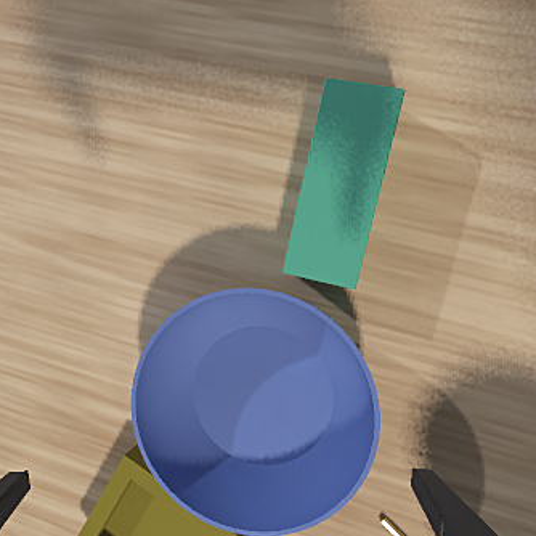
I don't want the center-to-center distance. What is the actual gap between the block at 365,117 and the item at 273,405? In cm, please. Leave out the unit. 0.9
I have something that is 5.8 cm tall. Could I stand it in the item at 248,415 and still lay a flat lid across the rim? no
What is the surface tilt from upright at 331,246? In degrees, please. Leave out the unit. 90
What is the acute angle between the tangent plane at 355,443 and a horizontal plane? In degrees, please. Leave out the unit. 57
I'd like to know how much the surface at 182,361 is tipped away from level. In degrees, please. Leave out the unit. 44
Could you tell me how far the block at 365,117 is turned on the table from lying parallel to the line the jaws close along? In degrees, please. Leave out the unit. 77
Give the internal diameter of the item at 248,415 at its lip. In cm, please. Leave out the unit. 10.3
